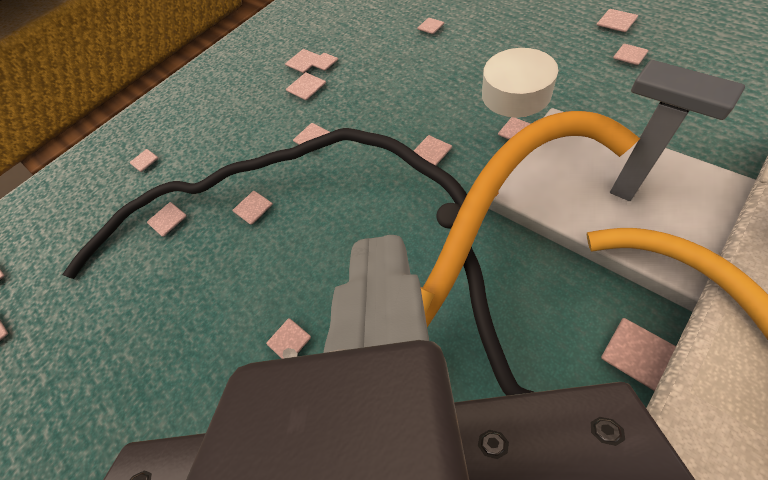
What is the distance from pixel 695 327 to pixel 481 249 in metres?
0.14

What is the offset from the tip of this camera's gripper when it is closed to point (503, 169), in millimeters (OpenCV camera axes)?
(75, -55, 85)

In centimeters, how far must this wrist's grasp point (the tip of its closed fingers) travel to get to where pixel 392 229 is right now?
18.2

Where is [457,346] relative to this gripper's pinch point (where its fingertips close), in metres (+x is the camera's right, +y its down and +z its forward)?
(0.053, 0.066, 0.121)

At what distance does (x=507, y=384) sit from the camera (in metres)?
0.23

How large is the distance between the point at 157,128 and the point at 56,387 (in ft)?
0.96

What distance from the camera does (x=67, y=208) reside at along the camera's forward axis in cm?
41.5

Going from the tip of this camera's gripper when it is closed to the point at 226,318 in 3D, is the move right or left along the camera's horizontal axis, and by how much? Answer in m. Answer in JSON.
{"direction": "left", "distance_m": 0.129}

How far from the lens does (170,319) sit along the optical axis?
0.33m

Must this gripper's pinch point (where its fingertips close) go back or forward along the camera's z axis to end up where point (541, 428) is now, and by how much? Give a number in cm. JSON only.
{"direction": "back", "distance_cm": 9.5}

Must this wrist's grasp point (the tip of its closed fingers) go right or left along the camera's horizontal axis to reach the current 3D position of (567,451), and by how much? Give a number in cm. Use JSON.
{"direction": "right", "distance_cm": 2.8}

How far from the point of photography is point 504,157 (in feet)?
0.80

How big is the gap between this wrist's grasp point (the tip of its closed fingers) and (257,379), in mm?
106

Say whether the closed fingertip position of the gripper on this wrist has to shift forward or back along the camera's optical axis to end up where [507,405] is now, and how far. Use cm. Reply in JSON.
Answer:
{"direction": "back", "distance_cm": 9.0}

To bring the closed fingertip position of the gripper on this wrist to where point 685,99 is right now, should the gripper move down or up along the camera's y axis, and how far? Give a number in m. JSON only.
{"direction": "up", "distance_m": 0.089}

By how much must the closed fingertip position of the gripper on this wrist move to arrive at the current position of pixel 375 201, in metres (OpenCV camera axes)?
(-0.007, -0.046, 0.199)

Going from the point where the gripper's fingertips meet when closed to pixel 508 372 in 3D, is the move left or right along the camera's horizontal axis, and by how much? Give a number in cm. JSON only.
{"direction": "right", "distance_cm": 7.3}

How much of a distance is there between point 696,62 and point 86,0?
3.915ft

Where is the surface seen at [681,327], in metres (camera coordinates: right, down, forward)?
(0.202, 0.059, 0.263)

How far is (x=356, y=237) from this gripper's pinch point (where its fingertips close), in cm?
18.4
